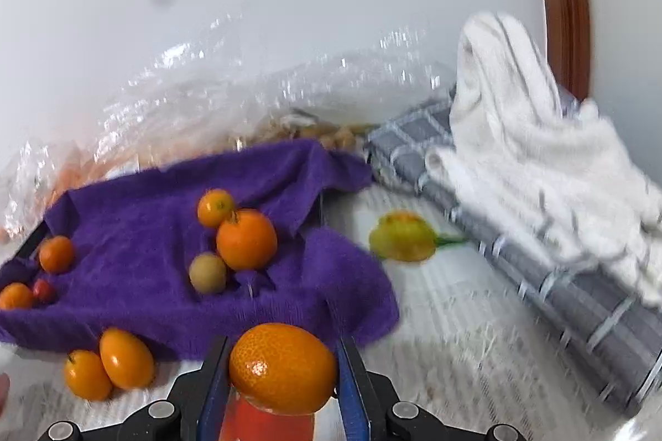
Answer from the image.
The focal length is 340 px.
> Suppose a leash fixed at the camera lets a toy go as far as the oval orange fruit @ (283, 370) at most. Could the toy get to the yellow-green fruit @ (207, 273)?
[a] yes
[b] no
[b]
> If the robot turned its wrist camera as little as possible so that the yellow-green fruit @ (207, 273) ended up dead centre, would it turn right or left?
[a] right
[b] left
[b]
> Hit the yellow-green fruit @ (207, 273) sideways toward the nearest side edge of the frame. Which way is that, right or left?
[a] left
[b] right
[a]
